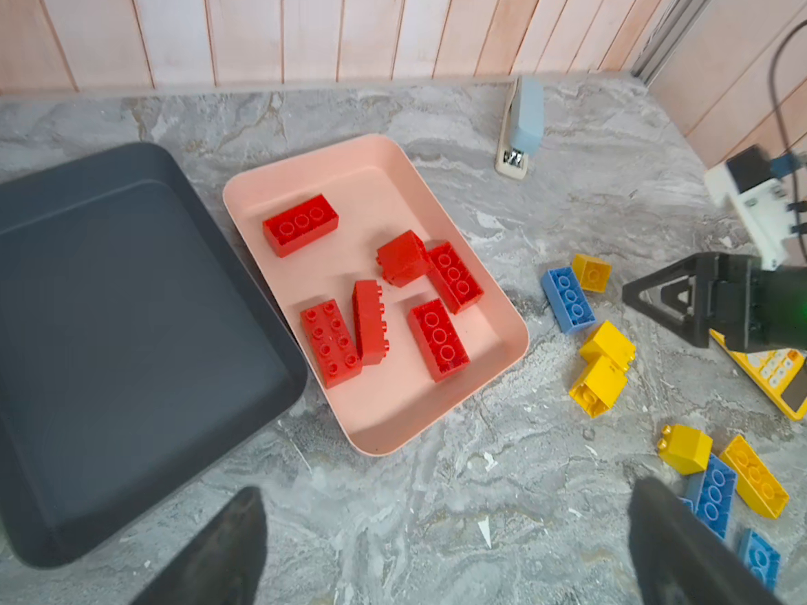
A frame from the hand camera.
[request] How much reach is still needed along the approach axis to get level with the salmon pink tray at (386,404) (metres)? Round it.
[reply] 0.24 m
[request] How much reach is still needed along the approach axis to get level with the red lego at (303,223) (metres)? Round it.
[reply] 0.34 m
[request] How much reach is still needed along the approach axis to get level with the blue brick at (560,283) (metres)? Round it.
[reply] 0.36 m
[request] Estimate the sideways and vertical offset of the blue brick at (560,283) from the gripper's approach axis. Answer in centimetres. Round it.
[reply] 12 cm right; 17 cm down
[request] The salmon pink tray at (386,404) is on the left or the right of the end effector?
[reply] left
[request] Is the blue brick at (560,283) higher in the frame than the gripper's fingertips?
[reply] yes
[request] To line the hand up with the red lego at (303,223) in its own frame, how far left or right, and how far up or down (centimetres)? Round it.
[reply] 13 cm left; 9 cm down
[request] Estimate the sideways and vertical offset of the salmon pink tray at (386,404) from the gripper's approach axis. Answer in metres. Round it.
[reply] 0.05 m left; 0.20 m down
